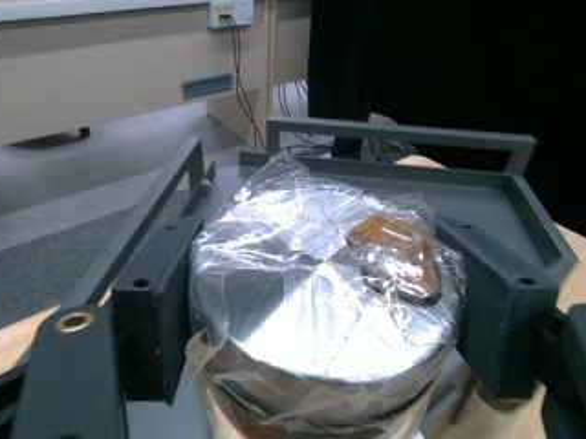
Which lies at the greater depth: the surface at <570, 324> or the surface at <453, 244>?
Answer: The surface at <453, 244>.
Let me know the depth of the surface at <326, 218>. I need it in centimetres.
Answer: 9.1 cm.
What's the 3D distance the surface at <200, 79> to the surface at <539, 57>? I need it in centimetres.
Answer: 115.2 cm.
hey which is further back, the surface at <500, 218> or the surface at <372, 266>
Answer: The surface at <500, 218>.
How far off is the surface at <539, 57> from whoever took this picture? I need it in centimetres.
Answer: 98.8 cm.
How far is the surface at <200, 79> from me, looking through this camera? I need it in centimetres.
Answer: 158.6 cm.
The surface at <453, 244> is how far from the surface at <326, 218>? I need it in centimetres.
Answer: 2.9 cm.
